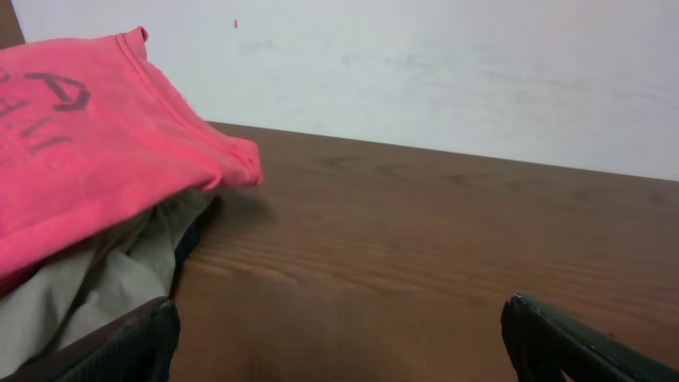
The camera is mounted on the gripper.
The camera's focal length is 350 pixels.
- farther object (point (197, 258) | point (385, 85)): Point (385, 85).
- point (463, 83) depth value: 548 mm.
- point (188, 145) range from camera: 268 mm.
